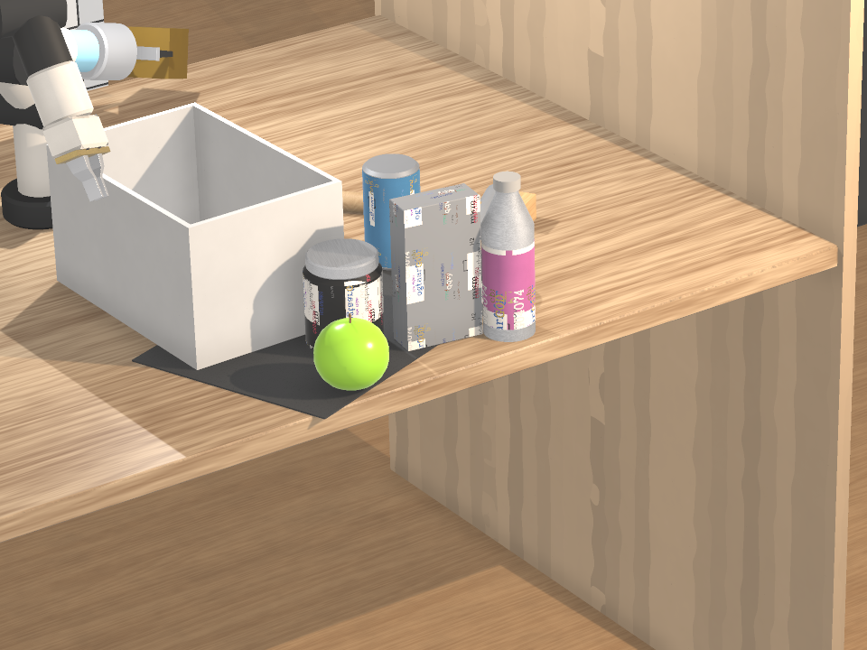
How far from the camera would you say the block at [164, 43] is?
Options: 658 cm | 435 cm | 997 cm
435 cm
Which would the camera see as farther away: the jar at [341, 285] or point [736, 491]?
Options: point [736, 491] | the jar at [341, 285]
point [736, 491]
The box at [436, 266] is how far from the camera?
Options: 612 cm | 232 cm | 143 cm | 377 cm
377 cm
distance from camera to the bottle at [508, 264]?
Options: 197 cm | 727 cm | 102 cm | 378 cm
378 cm
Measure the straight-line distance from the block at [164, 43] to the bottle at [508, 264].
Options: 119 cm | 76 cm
76 cm
